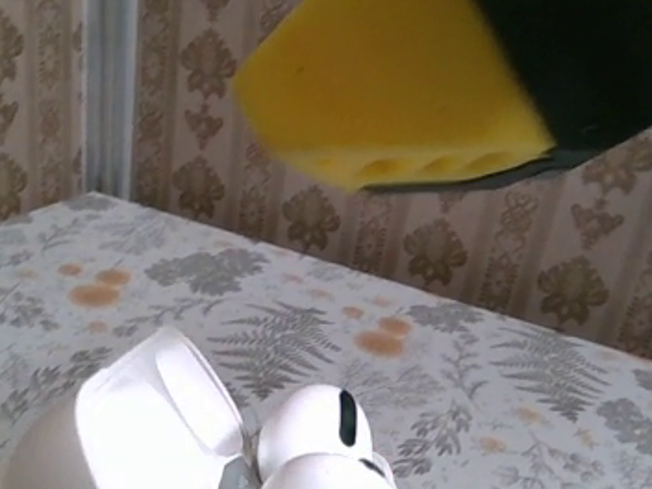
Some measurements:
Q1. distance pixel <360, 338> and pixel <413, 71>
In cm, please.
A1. 48.2 cm.

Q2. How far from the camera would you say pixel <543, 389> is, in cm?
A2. 56.3 cm.

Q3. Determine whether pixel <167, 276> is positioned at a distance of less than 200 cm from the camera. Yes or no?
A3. Yes.

